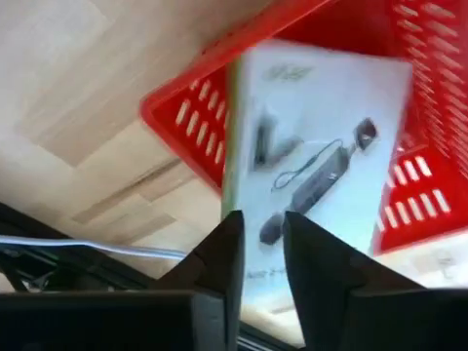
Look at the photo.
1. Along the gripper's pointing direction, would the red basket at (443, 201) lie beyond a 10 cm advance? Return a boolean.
False
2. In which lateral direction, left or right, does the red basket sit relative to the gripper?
Right.
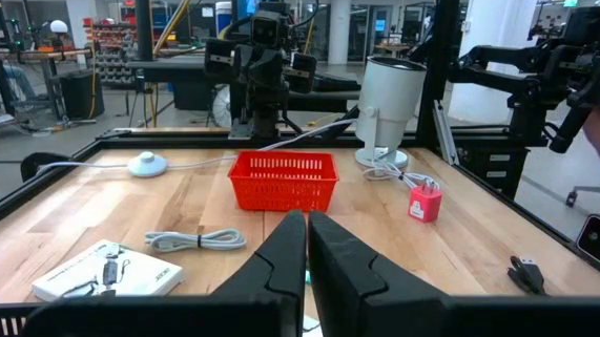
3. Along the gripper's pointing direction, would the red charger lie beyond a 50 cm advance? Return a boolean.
False
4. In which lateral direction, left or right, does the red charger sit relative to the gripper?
Right.
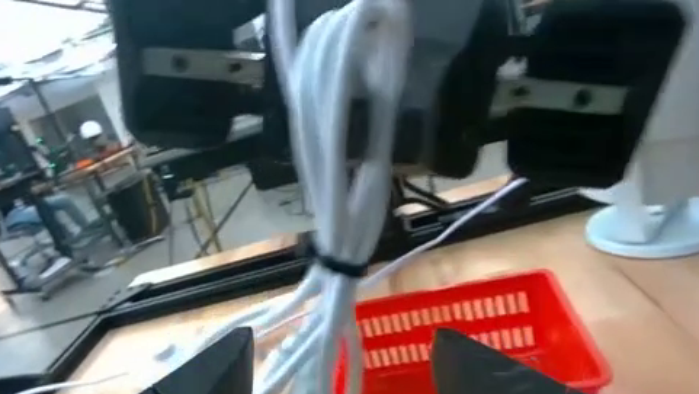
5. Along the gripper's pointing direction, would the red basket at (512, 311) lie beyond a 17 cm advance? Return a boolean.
True
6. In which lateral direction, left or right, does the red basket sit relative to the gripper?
Right.
